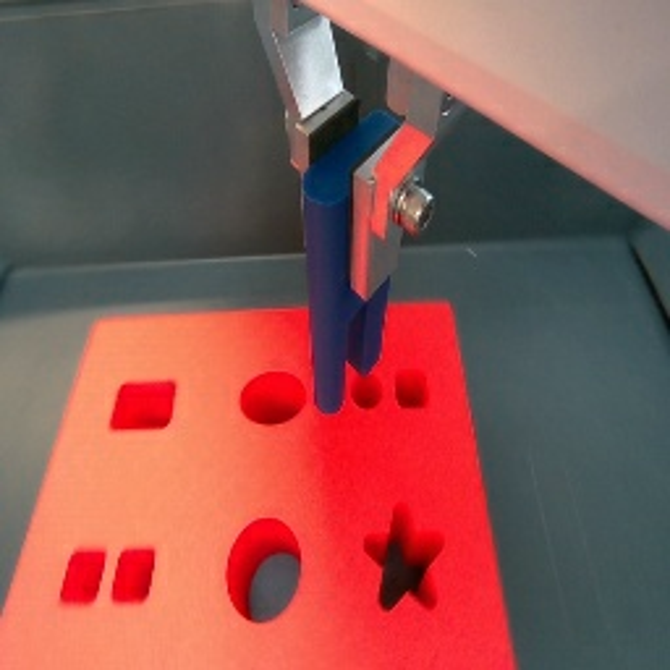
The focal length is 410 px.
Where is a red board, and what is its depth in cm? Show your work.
Position in the image: (192, 451)
Endpoints: (43, 486), (482, 486)
Span in the image = 482 - 43 = 439 px
Actual span ≈ 22.7 cm
Depth = focal length · actual span / span in the image = 410 · 22.7 / 439 = 21.2 cm
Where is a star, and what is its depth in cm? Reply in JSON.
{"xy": [406, 556], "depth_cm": 20.9}
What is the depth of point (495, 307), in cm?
31.4
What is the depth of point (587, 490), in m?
0.248
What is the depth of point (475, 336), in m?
0.304
